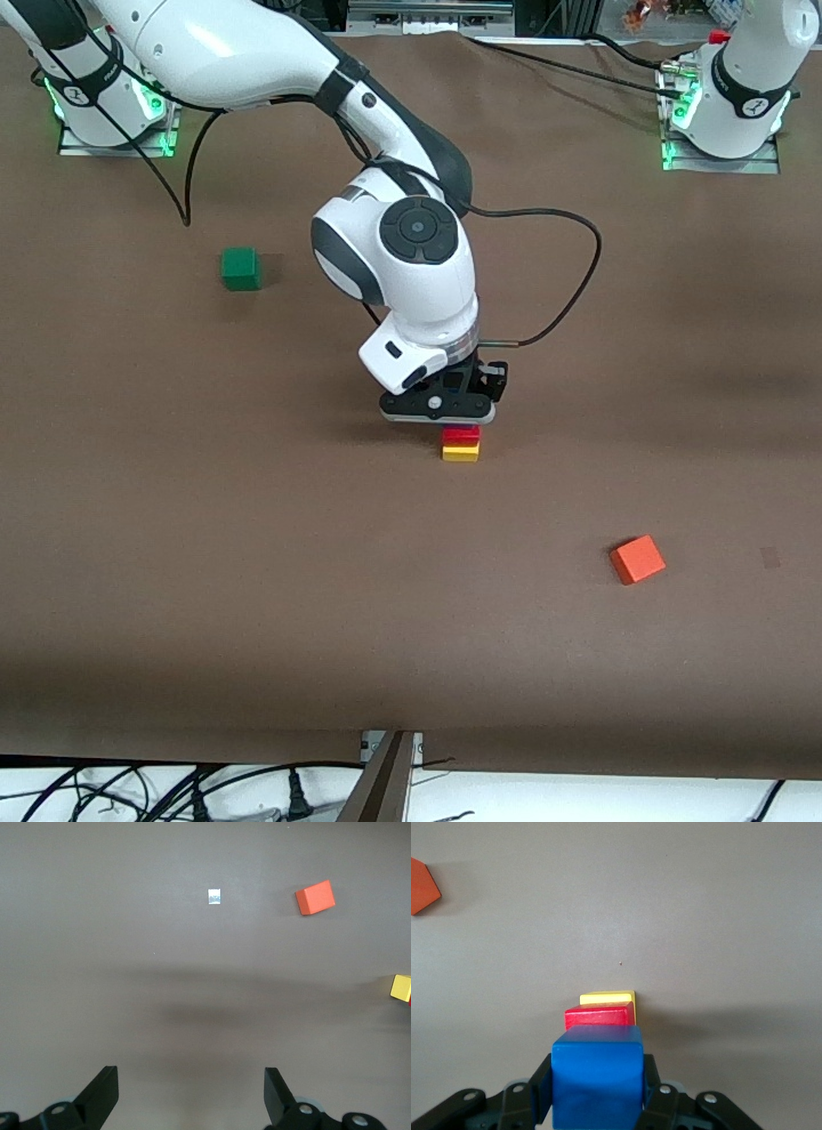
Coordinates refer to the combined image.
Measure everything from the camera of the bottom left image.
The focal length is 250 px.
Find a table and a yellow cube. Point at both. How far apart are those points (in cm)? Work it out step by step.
Table: pixel (191, 1091), depth: about 60.7 cm
Yellow cube: pixel (401, 987), depth: about 52.6 cm
Gap across the image: about 52.1 cm
Depth gap = 60.7 - 52.6 = 8.1 cm
Total distance = sqrt(gap across the image^2 + depth gap^2) = sqrt(52.1^2 + 8.1^2) = 52.7 cm
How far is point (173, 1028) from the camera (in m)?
0.57
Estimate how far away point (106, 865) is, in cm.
49.4
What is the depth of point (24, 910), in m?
0.51
